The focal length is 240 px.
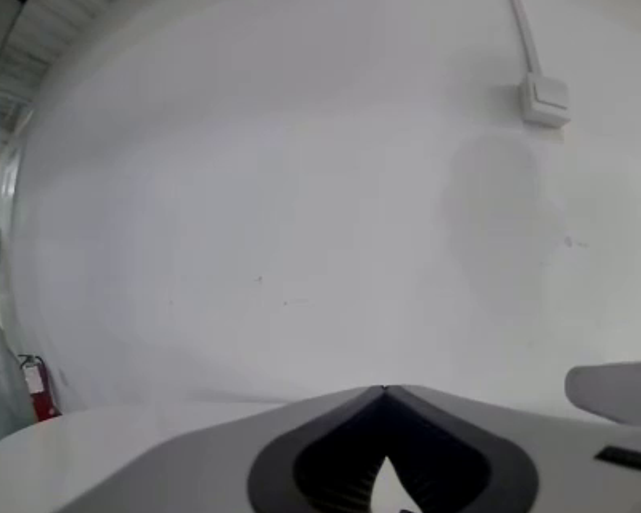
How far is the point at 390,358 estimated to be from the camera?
369 mm

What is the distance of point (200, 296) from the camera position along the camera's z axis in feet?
1.529

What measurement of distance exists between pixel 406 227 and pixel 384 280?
0.095m

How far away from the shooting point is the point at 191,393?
0.460 meters

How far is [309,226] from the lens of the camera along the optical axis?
417 millimetres

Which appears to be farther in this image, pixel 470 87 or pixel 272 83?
pixel 272 83

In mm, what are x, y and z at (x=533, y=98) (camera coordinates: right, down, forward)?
(345, -285, 270)

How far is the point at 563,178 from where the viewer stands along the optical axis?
290mm

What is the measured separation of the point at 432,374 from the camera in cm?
34.8

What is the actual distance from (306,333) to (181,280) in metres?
0.284

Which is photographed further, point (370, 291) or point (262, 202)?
point (262, 202)

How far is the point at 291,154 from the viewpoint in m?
0.430

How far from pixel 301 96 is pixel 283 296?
1.247ft

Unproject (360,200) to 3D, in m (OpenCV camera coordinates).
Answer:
(0.065, -0.095, 0.395)

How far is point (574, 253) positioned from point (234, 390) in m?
0.697

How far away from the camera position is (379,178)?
0.387 meters

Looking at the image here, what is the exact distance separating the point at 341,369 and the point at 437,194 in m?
0.343

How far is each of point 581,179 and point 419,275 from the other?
37.5 centimetres

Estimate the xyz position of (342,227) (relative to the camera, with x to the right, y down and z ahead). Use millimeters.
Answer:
(37, -49, 402)

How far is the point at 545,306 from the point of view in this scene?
0.970ft

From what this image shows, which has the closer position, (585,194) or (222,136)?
(585,194)
